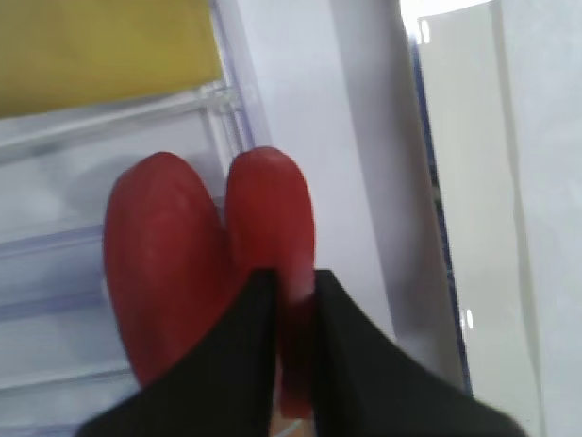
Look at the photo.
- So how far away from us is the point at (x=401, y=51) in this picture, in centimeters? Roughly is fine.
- Around 16 cm.
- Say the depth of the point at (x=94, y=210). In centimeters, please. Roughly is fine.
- It's roughly 19 cm from the lens.
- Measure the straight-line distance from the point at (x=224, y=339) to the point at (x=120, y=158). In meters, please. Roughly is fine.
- roughly 0.12 m
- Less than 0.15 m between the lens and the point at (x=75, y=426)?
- no
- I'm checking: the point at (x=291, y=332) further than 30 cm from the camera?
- no
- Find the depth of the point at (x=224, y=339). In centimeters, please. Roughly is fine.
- I'd estimate 8 cm.
